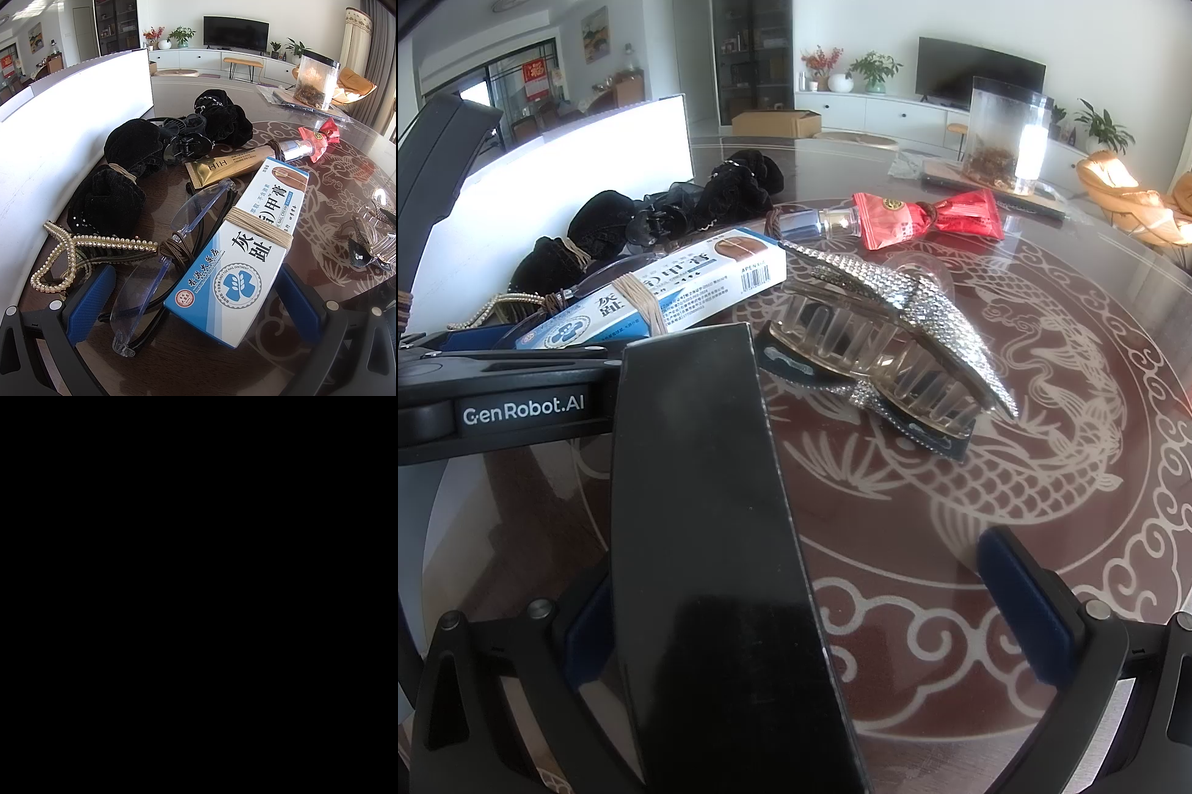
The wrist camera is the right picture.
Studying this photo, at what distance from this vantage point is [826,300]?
12.3 cm

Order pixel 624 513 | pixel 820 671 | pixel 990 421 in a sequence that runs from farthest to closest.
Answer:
pixel 990 421 > pixel 624 513 > pixel 820 671

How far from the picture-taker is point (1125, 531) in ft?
0.336

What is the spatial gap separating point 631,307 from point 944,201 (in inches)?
9.41

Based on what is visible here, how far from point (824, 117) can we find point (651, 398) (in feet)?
10.062

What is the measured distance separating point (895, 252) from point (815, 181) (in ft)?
0.517

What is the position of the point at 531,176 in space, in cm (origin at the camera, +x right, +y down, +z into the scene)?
(-19.9, -16.8, 19.7)

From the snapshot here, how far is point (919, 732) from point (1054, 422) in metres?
0.134

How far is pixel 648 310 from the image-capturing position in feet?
0.482

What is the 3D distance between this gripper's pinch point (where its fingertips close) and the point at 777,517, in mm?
55

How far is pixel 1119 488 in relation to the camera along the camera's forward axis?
0.377ft

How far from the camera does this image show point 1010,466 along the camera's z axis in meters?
0.127

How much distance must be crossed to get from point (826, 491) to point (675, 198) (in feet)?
0.790

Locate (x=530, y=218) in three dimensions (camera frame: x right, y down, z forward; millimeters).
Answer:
(-204, -140, 215)

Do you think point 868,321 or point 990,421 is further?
point 990,421

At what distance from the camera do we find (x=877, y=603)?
100 mm

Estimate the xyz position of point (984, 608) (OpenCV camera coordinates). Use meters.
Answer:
(0.059, 0.066, 0.095)

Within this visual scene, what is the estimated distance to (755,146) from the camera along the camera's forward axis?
444 mm

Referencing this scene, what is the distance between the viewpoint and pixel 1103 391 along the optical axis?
14.8 cm

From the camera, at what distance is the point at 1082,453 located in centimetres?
12.7

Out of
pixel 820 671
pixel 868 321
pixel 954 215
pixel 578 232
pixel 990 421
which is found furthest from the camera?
pixel 954 215

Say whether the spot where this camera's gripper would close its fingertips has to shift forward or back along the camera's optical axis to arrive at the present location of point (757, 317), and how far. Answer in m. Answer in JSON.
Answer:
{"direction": "forward", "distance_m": 0.060}

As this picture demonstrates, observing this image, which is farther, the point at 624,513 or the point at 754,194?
the point at 754,194

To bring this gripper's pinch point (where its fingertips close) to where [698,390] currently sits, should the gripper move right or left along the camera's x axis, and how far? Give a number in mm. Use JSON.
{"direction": "left", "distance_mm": 33}

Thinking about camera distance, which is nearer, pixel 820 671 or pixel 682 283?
pixel 820 671

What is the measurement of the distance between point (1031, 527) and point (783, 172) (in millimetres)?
387

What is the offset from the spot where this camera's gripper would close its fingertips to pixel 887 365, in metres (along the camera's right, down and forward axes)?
(0.025, -0.055, 0.002)
